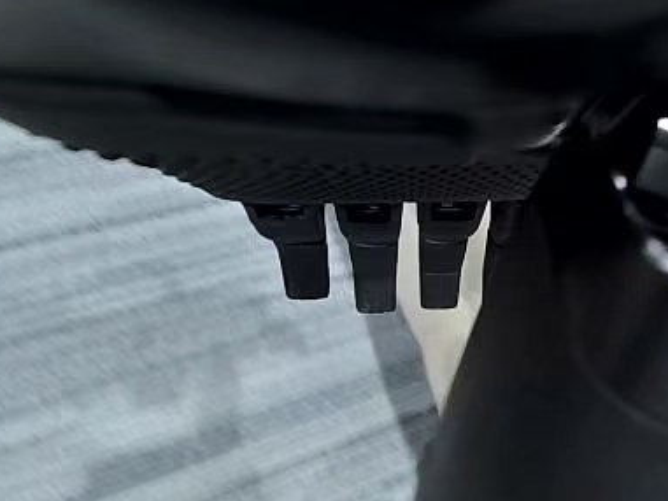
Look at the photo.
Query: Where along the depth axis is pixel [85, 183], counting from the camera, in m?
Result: ~0.73 m
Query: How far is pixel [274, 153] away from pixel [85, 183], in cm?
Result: ~72 cm
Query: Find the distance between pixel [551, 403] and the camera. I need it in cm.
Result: ~6 cm
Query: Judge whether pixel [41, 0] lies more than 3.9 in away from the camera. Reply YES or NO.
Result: NO
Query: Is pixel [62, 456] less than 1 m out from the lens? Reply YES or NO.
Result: YES
